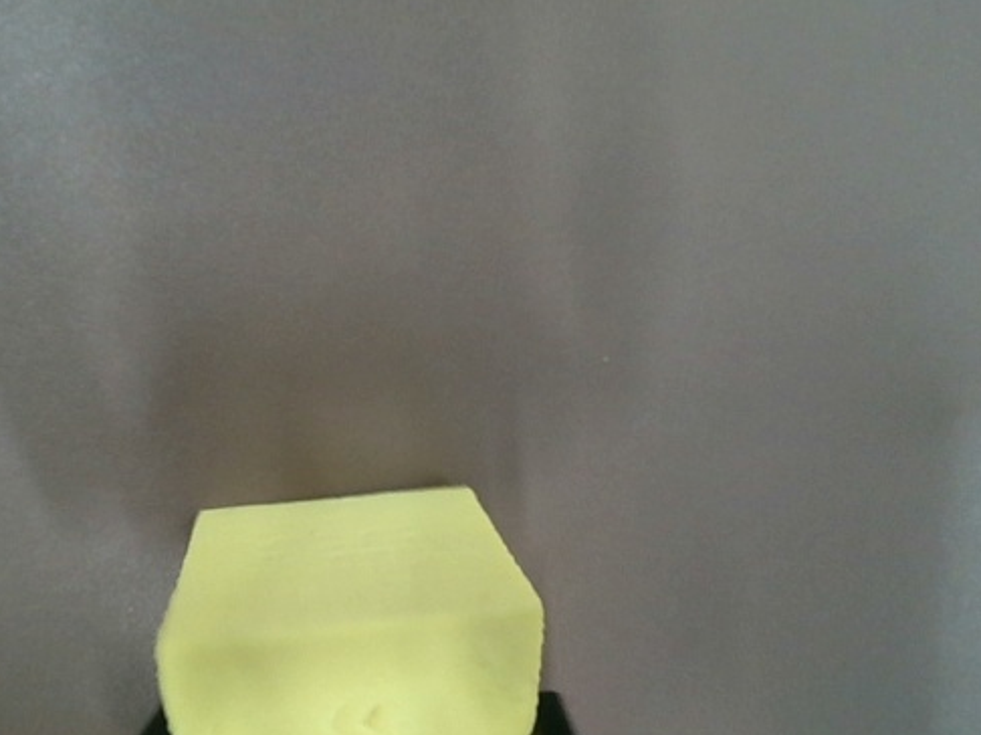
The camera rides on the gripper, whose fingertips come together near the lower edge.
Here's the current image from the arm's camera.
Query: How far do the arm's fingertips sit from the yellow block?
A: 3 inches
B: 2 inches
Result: B
